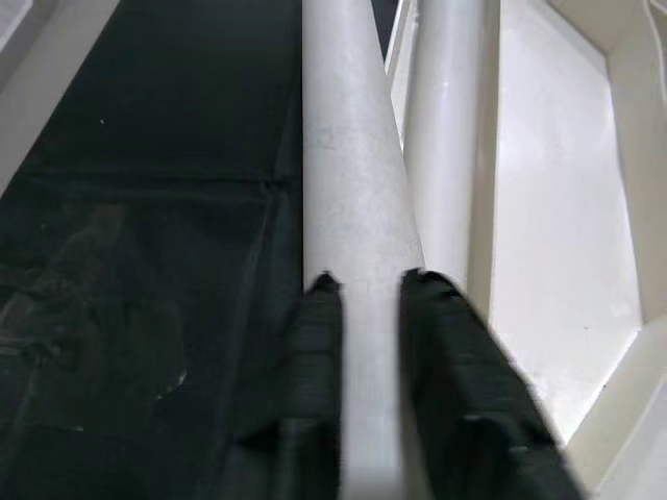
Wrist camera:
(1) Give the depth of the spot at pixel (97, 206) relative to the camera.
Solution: The camera is 7.4 in from the spot at pixel (97, 206).
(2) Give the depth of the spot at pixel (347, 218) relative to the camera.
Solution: The camera is 4.7 in from the spot at pixel (347, 218).
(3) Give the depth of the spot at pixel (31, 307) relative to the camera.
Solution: The camera is 6.6 in from the spot at pixel (31, 307).
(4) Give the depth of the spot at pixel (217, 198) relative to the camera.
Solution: The camera is 7.3 in from the spot at pixel (217, 198).
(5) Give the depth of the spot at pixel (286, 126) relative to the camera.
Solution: The camera is 7.9 in from the spot at pixel (286, 126).
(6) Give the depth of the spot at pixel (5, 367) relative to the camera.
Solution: The camera is 6.3 in from the spot at pixel (5, 367).
